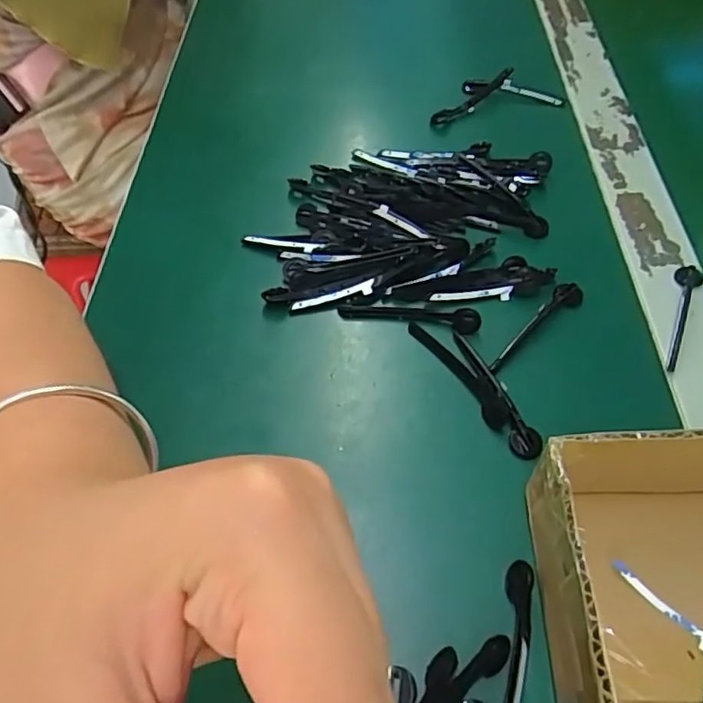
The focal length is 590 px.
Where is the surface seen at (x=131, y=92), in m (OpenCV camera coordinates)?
(-0.245, -0.290, 0.664)

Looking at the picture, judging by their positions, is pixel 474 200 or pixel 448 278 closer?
pixel 448 278

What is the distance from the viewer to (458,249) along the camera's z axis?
0.331 metres

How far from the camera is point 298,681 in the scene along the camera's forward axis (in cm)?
9.7

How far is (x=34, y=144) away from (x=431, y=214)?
1.741 ft

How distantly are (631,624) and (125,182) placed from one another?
673 mm

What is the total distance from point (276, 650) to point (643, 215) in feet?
1.119

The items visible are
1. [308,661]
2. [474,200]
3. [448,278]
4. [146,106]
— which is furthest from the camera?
[146,106]

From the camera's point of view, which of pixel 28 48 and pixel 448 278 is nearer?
pixel 448 278

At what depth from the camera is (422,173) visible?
365 millimetres

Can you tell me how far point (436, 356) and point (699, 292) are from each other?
0.151 m

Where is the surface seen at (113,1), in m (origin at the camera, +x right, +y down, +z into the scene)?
(-0.218, -0.322, 0.545)

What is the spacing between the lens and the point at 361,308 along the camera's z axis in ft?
1.035

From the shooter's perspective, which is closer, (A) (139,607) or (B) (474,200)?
(A) (139,607)

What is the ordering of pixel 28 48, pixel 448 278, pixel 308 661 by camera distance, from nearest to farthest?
pixel 308 661 → pixel 448 278 → pixel 28 48

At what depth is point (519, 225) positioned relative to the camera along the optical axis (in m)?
0.338

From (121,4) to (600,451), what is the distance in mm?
597

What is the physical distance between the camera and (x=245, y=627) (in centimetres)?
10.0

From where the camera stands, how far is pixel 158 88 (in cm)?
68.2

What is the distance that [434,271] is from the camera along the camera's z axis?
323mm

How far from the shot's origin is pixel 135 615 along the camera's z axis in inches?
4.20

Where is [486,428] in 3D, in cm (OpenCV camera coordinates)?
(6.3, 3.6, 27.2)

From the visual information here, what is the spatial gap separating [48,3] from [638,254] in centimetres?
52.4
